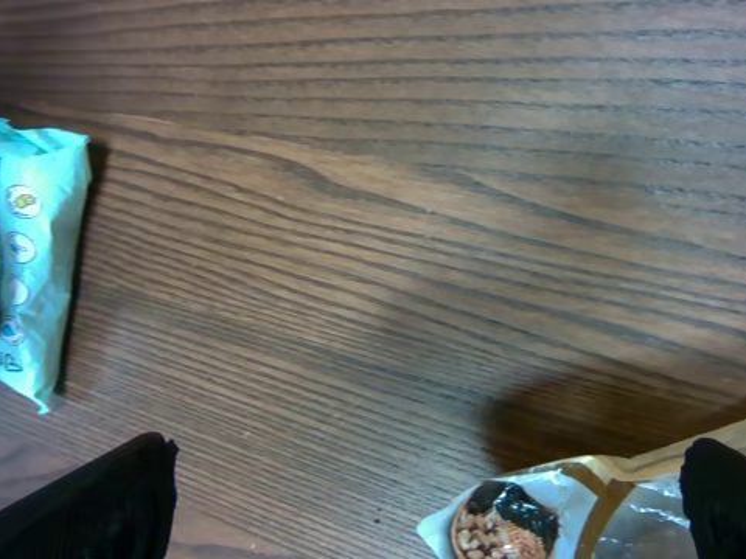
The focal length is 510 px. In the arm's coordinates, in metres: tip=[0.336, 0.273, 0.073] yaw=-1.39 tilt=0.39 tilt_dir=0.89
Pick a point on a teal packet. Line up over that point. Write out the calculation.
Teal packet: pixel (19, 170)
Where the gripper would land: (503, 349)
Offset right in the picture ≈ -0.179 m
Offset up in the picture ≈ 0.061 m
Picture right, in the arm's axes = (cos(yaw), sin(yaw)) = (cos(-1.39), sin(-1.39)) = (0.180, -0.984)
Picture up, in the arm's axes = (-sin(yaw), cos(yaw)) = (0.984, 0.180)
Move = offset right × picture right + offset up × picture up = -0.179 × (0.180, -0.984) + 0.061 × (0.984, 0.180) = (0.028, 0.187) m
Target = tip + move = (0.336, 0.273) + (0.028, 0.187) = (0.364, 0.460) m
Distance to move = √(0.028² + 0.187²) = 0.189 m
Lined up before moving (within 0.02 m)? 0.189 ≥ 0.02, so no
